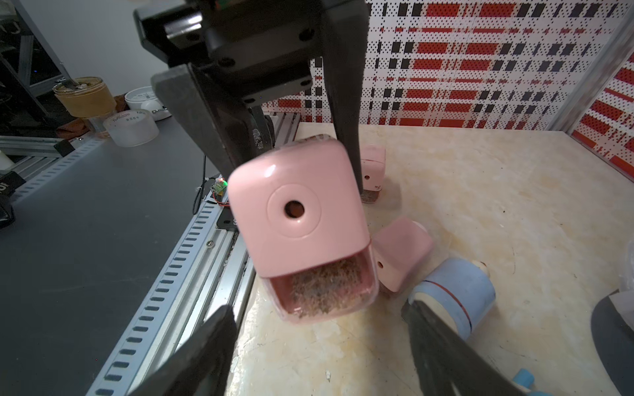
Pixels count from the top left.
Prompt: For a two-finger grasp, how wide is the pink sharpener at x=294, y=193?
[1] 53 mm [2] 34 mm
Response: 1

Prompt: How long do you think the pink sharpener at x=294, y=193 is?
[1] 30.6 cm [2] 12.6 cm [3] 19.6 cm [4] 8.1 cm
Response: 4

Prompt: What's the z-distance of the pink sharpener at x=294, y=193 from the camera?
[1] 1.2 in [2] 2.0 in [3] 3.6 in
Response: 3

